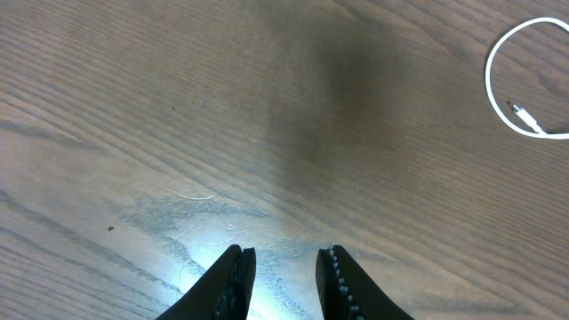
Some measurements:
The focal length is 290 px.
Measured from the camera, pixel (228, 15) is 24.2 cm away.
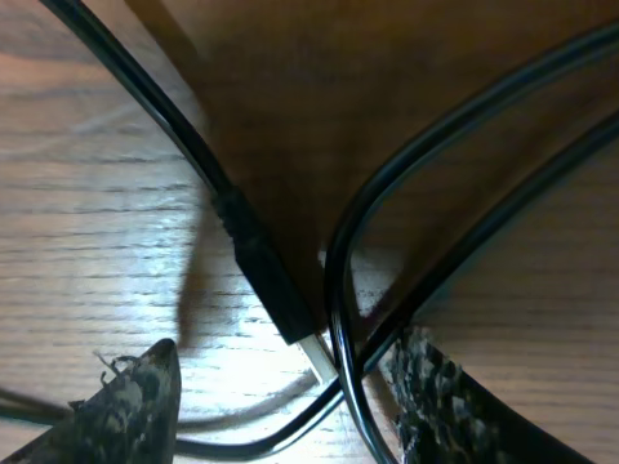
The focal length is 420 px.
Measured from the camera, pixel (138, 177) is 8.3 cm away.
